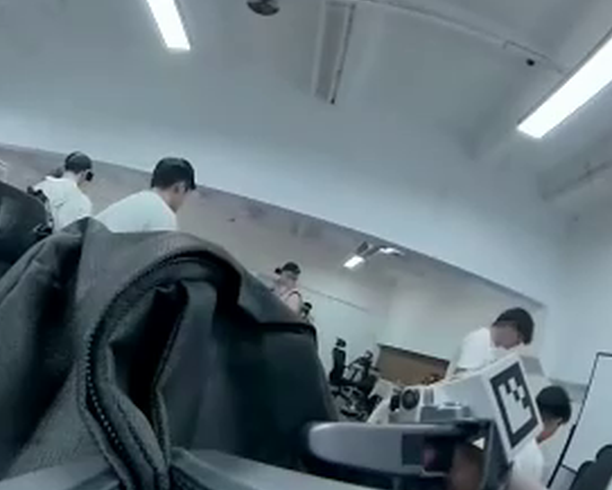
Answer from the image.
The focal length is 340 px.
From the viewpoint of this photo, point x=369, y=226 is 3.59m away.
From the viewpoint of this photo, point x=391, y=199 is 3.68m away.
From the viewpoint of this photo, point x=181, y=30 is 2.25m away.
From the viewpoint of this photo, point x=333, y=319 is 6.08m away.
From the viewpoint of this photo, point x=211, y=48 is 3.45m away.
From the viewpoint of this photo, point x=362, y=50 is 3.05m away.
